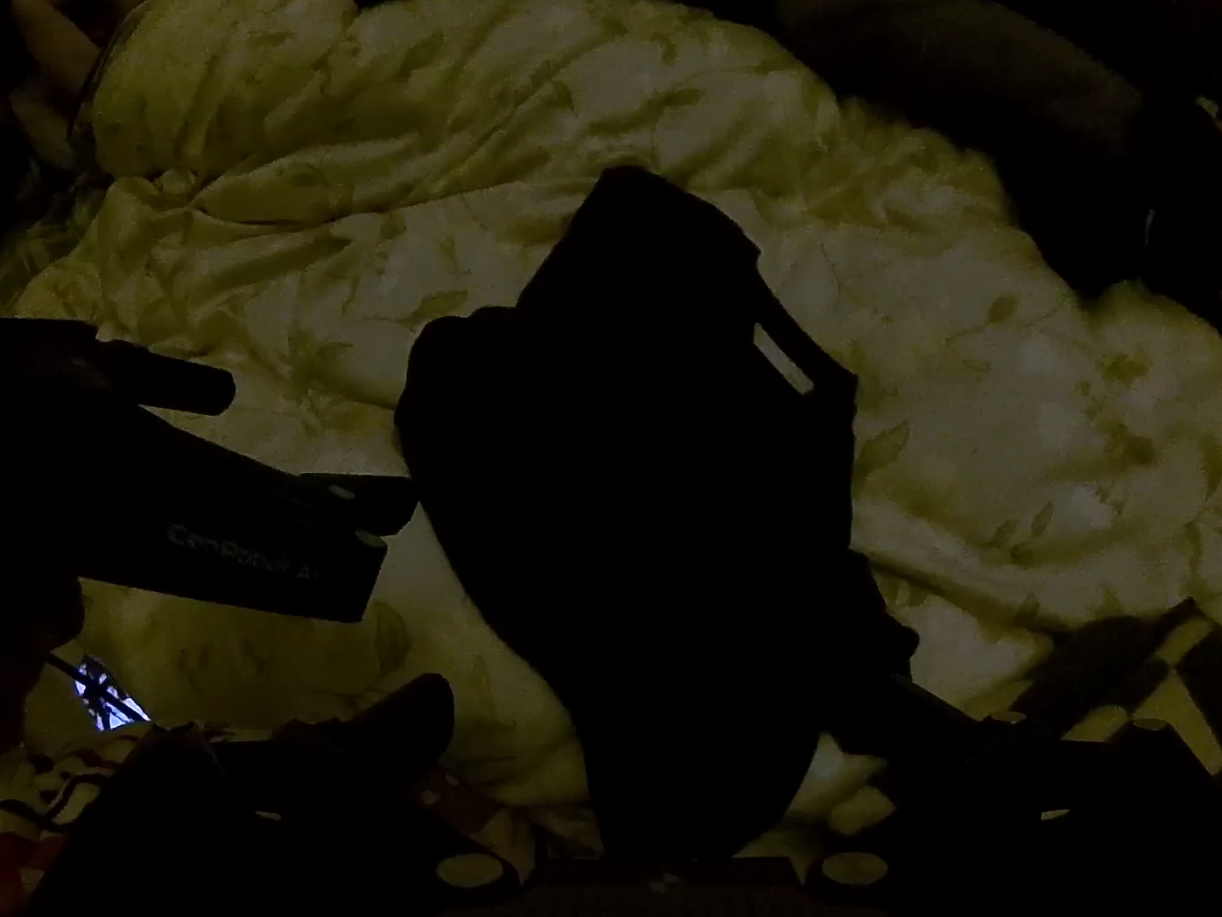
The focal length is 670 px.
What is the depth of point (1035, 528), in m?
0.323
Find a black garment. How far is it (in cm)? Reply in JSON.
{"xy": [634, 493], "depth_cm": 35.5}
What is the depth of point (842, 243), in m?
0.396
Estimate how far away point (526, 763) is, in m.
0.325
